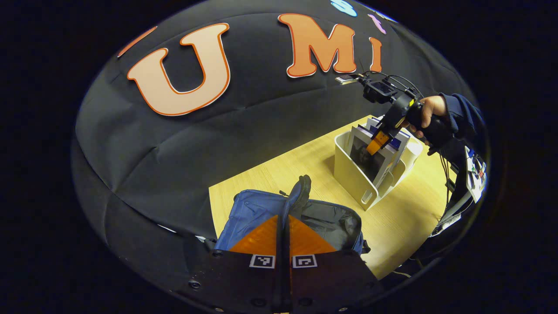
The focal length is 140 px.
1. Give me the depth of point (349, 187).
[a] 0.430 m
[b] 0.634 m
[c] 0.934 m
a
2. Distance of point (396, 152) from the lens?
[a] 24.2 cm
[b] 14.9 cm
a
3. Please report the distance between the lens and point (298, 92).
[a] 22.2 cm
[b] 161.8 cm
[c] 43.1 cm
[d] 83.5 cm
c
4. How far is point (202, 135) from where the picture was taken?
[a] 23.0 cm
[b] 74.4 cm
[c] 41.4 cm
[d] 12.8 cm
c
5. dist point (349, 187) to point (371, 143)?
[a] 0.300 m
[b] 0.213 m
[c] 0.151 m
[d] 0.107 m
b
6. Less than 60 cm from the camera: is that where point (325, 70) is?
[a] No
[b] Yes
b
